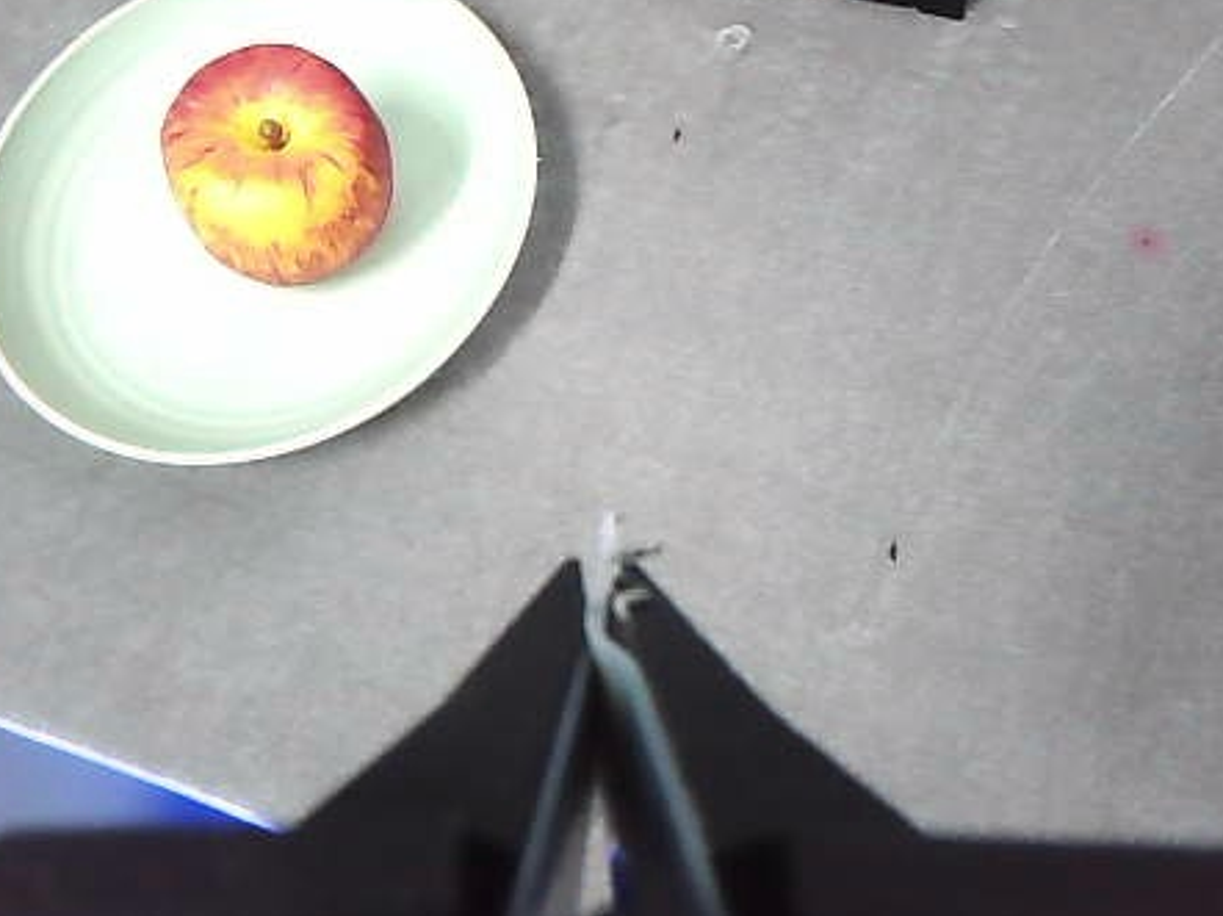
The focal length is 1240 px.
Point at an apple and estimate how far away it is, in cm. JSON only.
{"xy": [278, 150], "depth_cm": 38.4}
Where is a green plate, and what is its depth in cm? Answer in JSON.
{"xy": [148, 350], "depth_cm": 43.2}
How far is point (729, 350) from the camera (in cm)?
40.7
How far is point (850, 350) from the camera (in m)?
0.402
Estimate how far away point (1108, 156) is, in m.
0.417
